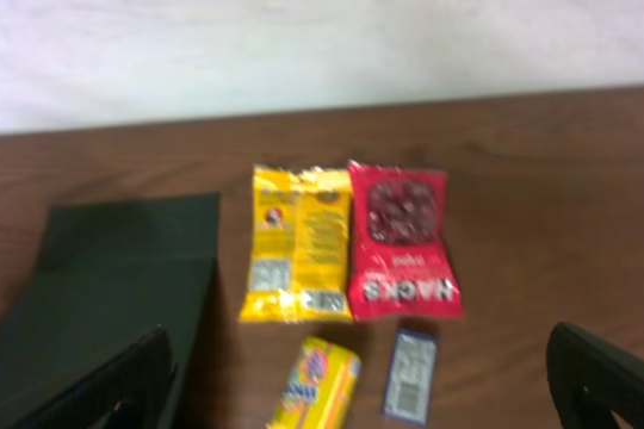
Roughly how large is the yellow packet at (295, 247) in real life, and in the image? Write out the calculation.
Actual size ~ 16.2 cm
Opposite edges: (295, 174), (295, 321)
Size in pixels = 321 - 174 = 147 px
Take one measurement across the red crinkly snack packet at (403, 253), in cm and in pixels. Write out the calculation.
Actual size ~ 15.4 cm
Opposite edges: (401, 169), (406, 314)
Size in pixels = sqrt((406 - 401)**2 + (314 - 169)**2) = 145 px
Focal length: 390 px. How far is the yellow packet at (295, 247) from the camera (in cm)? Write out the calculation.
Depth = focal length * actual size / size in pixels = 390 * 16.2 / 147 = 43.0 cm
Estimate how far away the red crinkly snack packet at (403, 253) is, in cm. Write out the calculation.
Depth = focal length * actual size / size in pixels = 390 * 15.4 / 145 = 41.4 cm
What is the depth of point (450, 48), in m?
0.450
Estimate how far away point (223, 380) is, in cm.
37.5
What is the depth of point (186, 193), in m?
0.456
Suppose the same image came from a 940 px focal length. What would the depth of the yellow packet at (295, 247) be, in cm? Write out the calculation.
Depth = focal length * actual size / size in pixels = 940 * 16.2 / 147 = 103.6 cm
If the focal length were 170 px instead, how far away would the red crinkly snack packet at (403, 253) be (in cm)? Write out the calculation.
Depth = focal length * actual size / size in pixels = 170 * 15.4 / 145 = 18.1 cm
